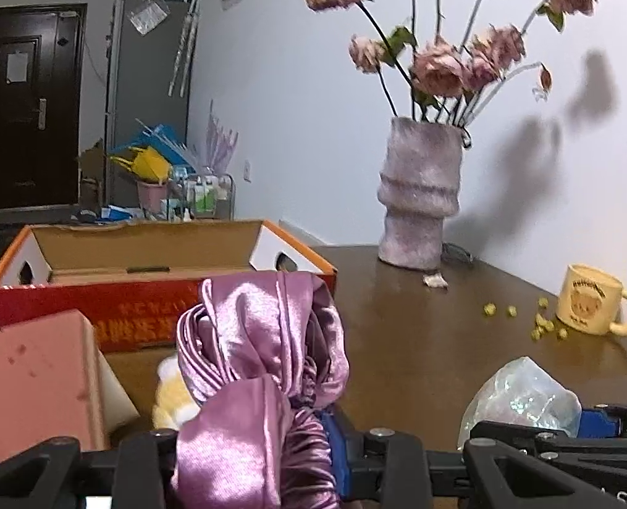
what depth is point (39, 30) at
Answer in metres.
The camera is 3.627 metres from point (39, 30).
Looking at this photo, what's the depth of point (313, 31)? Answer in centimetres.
The depth is 147.3 centimetres.
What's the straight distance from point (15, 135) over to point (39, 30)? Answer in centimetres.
111.0 centimetres
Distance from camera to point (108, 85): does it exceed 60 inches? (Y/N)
Y
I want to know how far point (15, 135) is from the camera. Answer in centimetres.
Around 384.0 centimetres.
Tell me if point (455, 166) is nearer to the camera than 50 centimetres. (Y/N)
N
